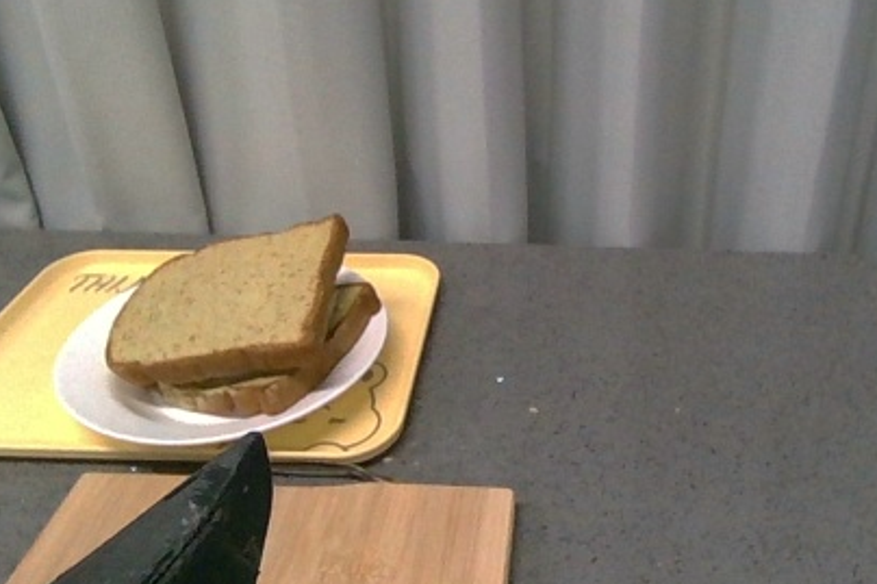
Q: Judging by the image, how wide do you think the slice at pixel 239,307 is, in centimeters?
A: 14.4 cm
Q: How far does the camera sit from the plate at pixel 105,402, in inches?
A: 20.2 in
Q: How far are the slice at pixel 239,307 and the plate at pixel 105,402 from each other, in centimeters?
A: 10.1 cm
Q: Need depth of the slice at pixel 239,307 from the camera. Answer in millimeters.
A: 509 mm
